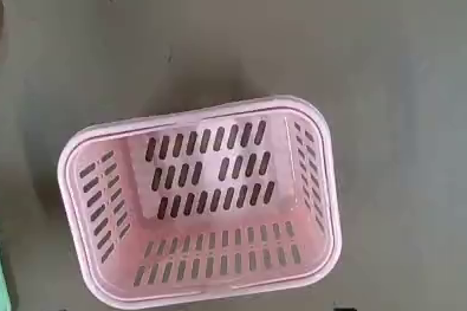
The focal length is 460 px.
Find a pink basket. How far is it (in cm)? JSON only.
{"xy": [203, 203], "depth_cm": 62.4}
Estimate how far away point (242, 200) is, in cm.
62.2
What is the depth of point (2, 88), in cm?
59.6
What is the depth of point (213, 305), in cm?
65.7
